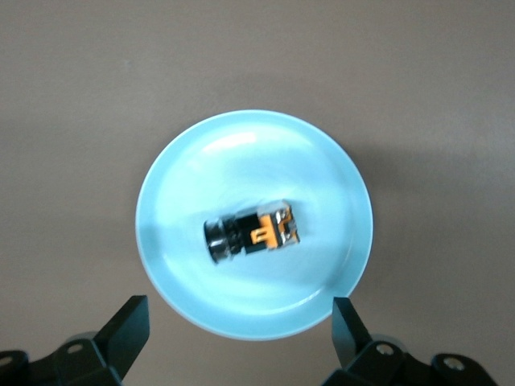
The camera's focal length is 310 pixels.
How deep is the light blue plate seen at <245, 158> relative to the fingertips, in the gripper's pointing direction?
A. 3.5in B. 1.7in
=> A
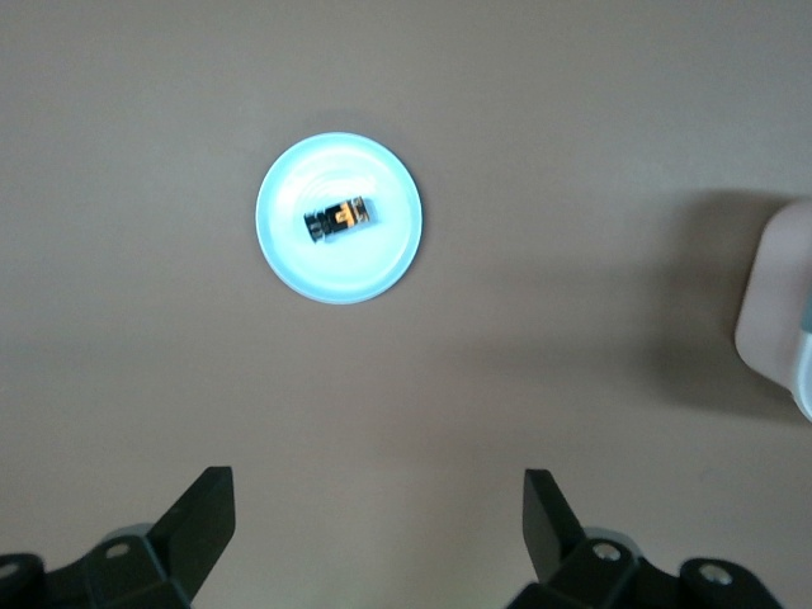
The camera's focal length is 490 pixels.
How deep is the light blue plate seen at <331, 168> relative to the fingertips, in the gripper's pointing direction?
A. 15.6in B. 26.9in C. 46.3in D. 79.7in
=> A
